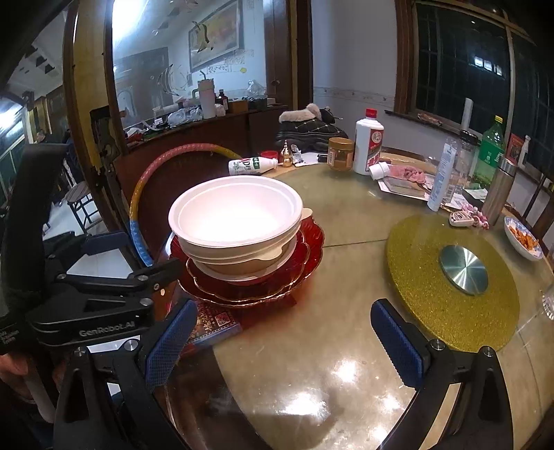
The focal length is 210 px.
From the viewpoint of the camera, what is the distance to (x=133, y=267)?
114.4cm

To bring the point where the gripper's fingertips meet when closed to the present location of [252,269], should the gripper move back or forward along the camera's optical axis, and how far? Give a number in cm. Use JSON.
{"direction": "forward", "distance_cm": 7.4}

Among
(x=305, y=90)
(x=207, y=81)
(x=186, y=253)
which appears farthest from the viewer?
(x=305, y=90)

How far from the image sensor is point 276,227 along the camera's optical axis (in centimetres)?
26.4

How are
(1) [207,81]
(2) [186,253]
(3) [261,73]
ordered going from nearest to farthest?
(2) [186,253] → (1) [207,81] → (3) [261,73]

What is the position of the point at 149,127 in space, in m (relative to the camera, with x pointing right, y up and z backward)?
(-0.753, 0.626, -0.913)

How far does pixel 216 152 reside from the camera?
1145 millimetres

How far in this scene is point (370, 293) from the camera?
293mm

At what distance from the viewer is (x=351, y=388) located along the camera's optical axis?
192 mm

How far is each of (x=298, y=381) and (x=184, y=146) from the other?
120.0 cm

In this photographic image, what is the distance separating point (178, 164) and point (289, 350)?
1138mm

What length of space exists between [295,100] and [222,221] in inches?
65.88

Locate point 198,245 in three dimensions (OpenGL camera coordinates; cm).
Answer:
(-7.5, -0.7, -18.0)

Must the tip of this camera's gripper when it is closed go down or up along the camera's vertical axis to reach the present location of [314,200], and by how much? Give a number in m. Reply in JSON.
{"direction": "up", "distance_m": 0.123}

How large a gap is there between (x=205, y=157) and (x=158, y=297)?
1047 millimetres

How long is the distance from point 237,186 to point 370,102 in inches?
67.60

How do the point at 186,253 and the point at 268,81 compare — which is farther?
the point at 268,81

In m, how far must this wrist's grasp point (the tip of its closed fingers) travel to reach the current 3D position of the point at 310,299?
0.17

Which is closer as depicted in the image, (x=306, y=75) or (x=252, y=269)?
(x=252, y=269)

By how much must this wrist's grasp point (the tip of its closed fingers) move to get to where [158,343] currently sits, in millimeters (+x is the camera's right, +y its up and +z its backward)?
(-51, -6, 61)

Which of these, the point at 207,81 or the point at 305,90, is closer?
the point at 207,81

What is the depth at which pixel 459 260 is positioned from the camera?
0.29 metres

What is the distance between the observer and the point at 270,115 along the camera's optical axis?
1.37m

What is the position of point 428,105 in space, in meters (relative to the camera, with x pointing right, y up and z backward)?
(1.152, 1.053, -1.148)

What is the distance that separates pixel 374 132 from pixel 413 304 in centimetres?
42.2

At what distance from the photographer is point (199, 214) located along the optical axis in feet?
0.83

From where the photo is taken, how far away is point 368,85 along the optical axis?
1.32 meters
